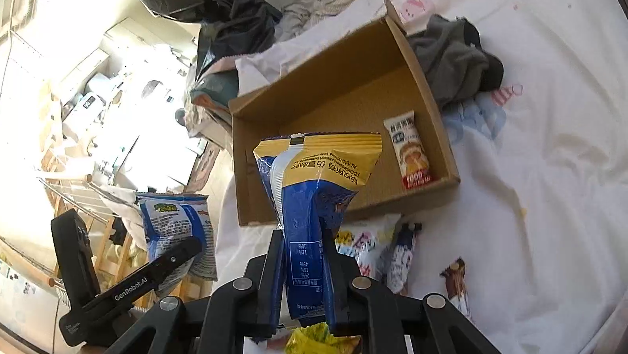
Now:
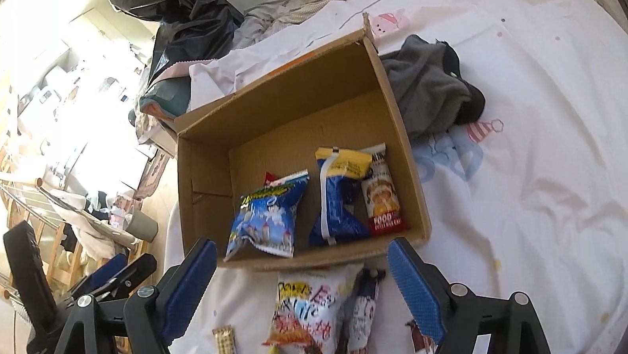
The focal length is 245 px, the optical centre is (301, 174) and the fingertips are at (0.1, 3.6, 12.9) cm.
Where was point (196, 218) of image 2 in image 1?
[250, 186]
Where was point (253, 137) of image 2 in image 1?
[300, 115]
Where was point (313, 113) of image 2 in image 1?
[352, 90]
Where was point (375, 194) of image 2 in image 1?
[407, 155]
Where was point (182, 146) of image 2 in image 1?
[236, 125]
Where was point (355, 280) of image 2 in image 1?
[394, 231]
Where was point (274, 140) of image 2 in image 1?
[320, 117]
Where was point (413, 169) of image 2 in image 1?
[440, 131]
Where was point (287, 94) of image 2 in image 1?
[327, 72]
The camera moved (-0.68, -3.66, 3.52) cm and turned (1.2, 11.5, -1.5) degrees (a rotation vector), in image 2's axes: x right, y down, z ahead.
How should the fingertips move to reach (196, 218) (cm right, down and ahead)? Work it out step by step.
In image 1: (250, 186)
Lens distortion: too large to triangulate
Depth by eye ≈ 31.1 cm
Right of the camera ≈ -14.4 cm
Down from the camera ≈ 5.9 cm
Offset = (right, down, depth) - fingertips = (-14.4, 5.9, 31.1) - (0.1, 3.6, 12.9) = (-14.5, 2.3, 18.2) cm
Between the fingers? no
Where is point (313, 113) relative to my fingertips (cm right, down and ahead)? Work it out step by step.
In image 1: (352, 90)
Lens distortion: too large to triangulate
Depth by eye ≈ 32.2 cm
Right of the camera ≈ 1.6 cm
Down from the camera ≈ -8.3 cm
Offset = (right, down, depth) - fingertips = (1.6, -8.3, 32.2) - (0.1, 3.6, 12.9) = (1.5, -11.9, 19.3) cm
Between the fingers? no
